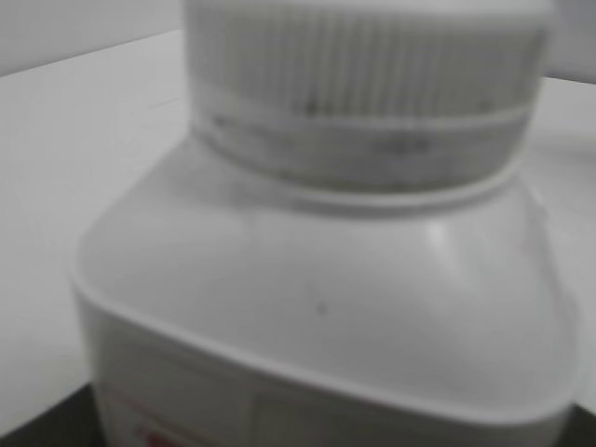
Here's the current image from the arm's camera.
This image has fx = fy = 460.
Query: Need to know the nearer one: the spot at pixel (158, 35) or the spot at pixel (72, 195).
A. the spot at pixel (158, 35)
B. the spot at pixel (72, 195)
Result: B.
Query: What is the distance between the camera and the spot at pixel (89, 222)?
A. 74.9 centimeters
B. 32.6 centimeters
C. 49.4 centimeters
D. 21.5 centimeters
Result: D.
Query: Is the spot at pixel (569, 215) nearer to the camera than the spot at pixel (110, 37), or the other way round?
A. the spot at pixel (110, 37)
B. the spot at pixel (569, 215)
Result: B.
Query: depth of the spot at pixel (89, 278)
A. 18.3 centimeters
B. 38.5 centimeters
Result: A.
